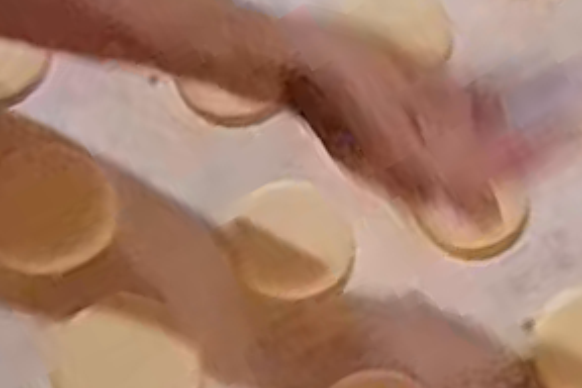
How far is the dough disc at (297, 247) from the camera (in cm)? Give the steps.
Edges: (223, 231), (353, 231)
Actual span ≈ 7.0 cm
Span in pixels = 353 - 223 = 130 px
Focal length ≈ 1140 px
Depth = focal length · actual span / span in pixels = 1140 · 7.0 / 130 = 61.4 cm
